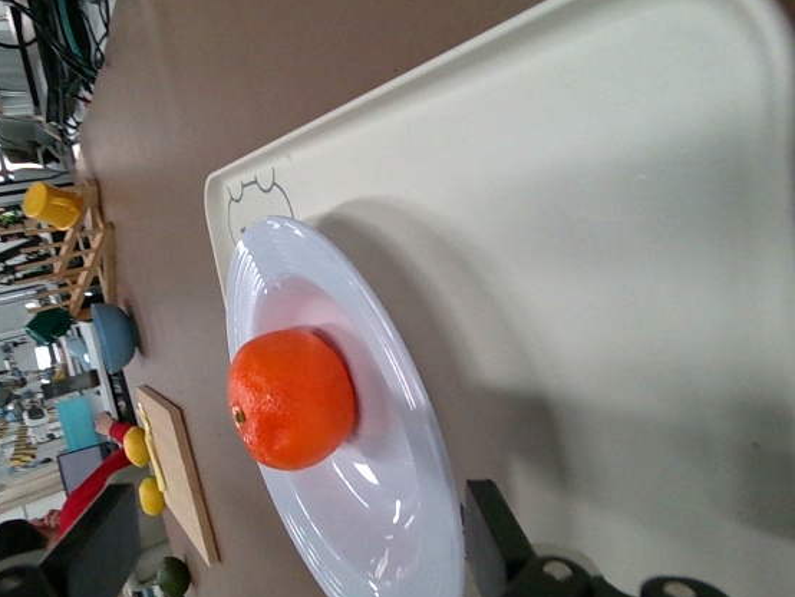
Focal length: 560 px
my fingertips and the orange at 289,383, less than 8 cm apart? no
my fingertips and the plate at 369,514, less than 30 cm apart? yes
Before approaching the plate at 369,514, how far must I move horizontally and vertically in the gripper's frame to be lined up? right 3.0 cm, then down 9.2 cm
